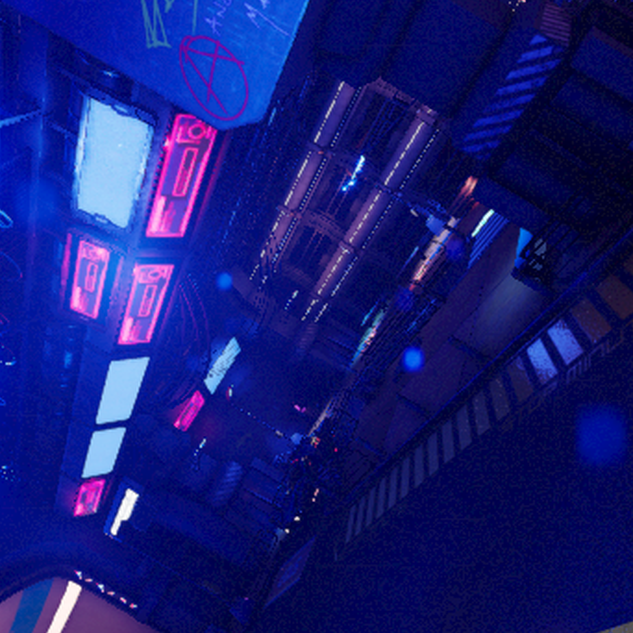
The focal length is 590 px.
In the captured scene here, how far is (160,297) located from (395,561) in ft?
32.7

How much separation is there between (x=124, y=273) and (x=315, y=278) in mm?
25786

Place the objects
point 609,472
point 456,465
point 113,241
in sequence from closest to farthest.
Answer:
point 609,472, point 456,465, point 113,241

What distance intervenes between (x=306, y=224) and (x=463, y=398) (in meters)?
24.7

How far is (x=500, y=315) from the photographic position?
53.3 ft

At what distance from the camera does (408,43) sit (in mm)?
13020

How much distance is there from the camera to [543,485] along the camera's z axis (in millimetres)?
9975

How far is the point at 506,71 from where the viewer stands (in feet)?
41.0

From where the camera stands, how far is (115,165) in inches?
540

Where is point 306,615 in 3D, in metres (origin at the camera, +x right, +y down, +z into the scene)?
(-0.32, 9.27, 18.41)

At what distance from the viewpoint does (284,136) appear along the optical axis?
32.0 meters

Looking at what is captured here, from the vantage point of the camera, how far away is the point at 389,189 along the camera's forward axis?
34155 mm

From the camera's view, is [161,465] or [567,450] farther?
[161,465]

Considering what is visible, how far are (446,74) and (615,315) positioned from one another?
6.34 m

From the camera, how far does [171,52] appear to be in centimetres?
1155

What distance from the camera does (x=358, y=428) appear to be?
84.5 ft

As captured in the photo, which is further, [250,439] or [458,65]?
[250,439]

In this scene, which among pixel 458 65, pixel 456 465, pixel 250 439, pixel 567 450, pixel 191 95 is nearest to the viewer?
pixel 567 450

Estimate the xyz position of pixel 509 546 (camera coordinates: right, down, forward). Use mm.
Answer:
(3200, 3814, 9889)

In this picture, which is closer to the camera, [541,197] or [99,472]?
[541,197]

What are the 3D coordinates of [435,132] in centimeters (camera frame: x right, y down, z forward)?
(637, -986, 3175)

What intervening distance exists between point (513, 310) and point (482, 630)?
27.6 ft

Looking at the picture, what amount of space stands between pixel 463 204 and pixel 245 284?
16.3m
